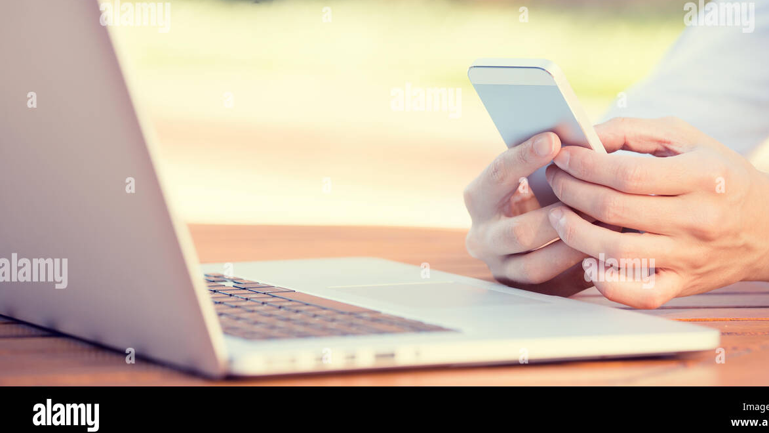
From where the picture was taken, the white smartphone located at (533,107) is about 0.97 m away.
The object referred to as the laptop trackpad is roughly 0.13 m long.
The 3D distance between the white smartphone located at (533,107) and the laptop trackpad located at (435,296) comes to 0.13 m.
